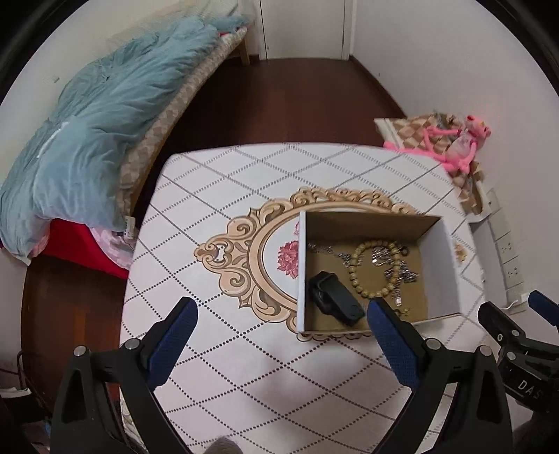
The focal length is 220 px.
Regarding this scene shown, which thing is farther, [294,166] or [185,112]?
[185,112]

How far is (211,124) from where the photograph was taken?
3.735ft

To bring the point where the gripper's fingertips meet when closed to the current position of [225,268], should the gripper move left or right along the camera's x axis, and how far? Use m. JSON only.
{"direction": "left", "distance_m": 0.072}

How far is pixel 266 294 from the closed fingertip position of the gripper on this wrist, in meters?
0.13

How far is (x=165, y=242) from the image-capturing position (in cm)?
29.5

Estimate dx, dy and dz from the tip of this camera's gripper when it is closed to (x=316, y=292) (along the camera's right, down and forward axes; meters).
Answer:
(0.042, 0.029, 0.111)

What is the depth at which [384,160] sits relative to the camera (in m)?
0.34

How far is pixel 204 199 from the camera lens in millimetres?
324

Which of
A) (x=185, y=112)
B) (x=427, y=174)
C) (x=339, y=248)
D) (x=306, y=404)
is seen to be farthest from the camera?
(x=185, y=112)

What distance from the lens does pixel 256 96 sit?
126.8 centimetres

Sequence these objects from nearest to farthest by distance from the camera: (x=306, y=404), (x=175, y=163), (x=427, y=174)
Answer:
1. (x=306, y=404)
2. (x=427, y=174)
3. (x=175, y=163)

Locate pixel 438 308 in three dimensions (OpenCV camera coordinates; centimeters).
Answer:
(19.7, 8.9, 20.4)

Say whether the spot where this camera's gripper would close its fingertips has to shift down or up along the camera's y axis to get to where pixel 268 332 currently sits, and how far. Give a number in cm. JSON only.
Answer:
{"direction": "down", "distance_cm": 7.7}

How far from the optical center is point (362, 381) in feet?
0.66

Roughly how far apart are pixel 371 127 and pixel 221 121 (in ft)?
2.98

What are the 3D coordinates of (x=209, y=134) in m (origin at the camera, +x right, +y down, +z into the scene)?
(-0.412, -0.596, 1.091)

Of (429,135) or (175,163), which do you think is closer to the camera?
(175,163)

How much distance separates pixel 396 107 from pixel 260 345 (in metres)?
1.53

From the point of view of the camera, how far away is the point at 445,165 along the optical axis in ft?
1.97

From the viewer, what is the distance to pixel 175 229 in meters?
0.30

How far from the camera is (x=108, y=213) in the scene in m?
0.31

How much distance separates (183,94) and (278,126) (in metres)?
0.62

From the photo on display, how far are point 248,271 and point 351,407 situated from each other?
0.22 metres

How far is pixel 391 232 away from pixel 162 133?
61.2cm

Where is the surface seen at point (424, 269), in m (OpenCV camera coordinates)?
(0.199, 0.045, 0.247)

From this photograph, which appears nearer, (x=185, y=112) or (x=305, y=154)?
(x=305, y=154)

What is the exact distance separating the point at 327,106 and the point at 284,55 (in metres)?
1.19
